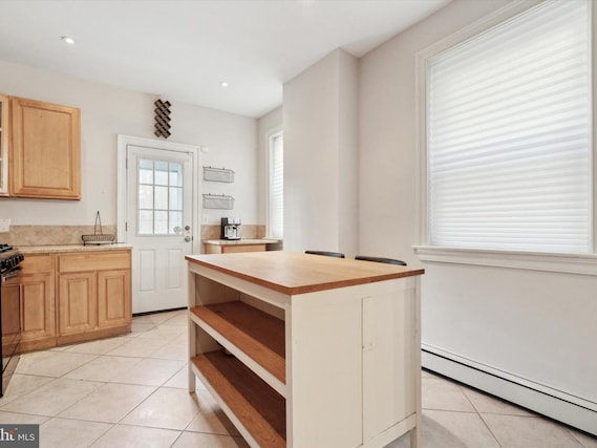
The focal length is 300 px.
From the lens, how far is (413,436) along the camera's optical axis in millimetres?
1448

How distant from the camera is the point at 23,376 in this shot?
230 cm

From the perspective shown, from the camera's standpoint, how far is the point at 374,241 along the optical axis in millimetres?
2852

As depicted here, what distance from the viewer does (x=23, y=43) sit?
2804 millimetres

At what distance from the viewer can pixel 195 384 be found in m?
2.13

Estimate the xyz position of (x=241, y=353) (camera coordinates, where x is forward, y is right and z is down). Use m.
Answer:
(1.41, -0.26, 0.60)

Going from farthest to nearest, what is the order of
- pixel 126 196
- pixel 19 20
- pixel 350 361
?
pixel 126 196 > pixel 19 20 > pixel 350 361

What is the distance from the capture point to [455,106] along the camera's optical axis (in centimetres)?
226

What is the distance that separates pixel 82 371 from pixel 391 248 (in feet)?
8.82

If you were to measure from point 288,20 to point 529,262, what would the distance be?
253 centimetres

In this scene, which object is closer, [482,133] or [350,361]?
[350,361]

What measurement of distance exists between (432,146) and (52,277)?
11.5 ft

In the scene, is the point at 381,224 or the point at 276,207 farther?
the point at 276,207

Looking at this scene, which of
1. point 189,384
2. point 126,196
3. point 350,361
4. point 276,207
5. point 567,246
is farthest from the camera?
point 276,207

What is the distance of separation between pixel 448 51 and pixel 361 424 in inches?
98.9

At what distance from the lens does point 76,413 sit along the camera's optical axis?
1.84 meters

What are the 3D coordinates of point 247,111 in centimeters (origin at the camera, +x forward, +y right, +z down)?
(455, -76, -168)

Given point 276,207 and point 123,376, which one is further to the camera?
point 276,207

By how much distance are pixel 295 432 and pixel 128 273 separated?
276 cm

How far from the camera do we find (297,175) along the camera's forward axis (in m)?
3.45

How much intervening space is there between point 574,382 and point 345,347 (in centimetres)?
148

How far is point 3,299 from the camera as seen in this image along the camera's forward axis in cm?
241

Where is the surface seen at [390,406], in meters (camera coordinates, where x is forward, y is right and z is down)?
(1.37, 0.42, 0.83)
